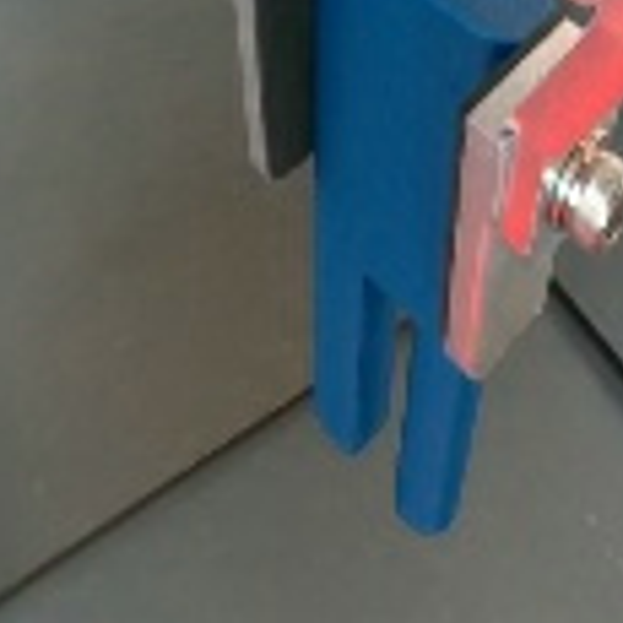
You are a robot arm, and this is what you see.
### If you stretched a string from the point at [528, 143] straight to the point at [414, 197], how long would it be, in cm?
3.8 cm

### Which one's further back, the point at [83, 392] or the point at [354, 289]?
The point at [83, 392]

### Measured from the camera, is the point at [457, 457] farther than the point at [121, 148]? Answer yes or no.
No

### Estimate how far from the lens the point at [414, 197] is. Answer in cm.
14.0 cm

